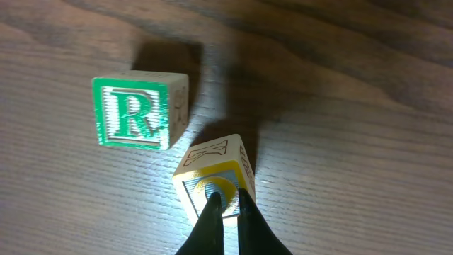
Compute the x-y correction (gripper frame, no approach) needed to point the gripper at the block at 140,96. Left: 31 millimeters, then up: 45 millimeters.
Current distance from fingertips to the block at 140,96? 56 millimeters.
